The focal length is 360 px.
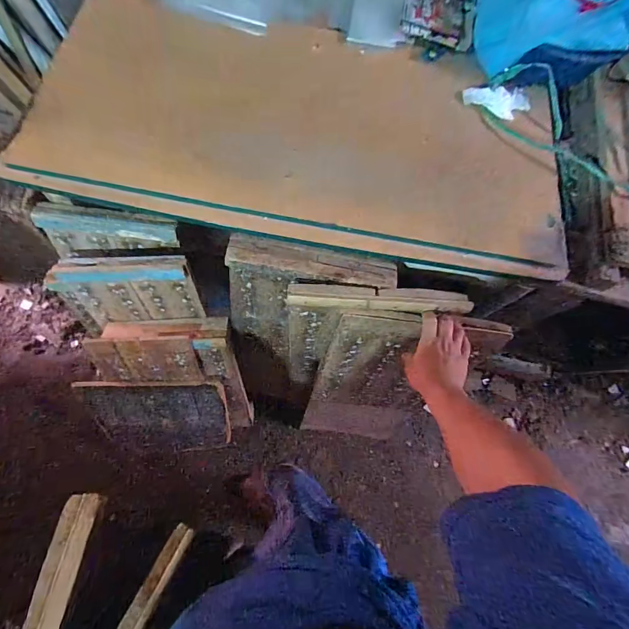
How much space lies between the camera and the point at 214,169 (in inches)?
26.46

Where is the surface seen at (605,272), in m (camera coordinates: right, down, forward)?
(0.503, -0.073, 0.663)

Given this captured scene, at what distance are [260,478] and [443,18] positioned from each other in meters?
1.379

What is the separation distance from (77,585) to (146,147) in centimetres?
67.9

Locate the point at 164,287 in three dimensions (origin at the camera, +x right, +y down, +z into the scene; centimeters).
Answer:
(-35.2, -6.4, 80.1)

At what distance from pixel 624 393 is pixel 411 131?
4.470ft

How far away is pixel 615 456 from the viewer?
1.412 meters

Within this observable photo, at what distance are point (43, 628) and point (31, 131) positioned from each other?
2.385ft

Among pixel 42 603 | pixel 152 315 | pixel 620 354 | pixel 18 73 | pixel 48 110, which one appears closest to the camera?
pixel 42 603

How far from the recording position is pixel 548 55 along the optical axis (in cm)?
75.4

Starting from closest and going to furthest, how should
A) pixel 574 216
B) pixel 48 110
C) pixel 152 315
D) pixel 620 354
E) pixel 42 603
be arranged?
pixel 42 603, pixel 48 110, pixel 574 216, pixel 152 315, pixel 620 354

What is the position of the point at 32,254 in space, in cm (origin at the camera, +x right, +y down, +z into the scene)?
(-122.3, -26.1, 144.7)

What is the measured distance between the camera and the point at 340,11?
79.6 centimetres

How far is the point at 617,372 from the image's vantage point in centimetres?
138.2

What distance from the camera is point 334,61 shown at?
0.733 metres

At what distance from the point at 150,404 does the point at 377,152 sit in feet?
2.875

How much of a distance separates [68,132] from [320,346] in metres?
0.653

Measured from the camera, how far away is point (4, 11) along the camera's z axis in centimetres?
100.3

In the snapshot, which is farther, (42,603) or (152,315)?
(152,315)

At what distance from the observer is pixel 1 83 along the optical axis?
3.627 feet

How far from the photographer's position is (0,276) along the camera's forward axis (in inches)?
56.52

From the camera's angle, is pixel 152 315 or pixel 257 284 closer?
pixel 257 284
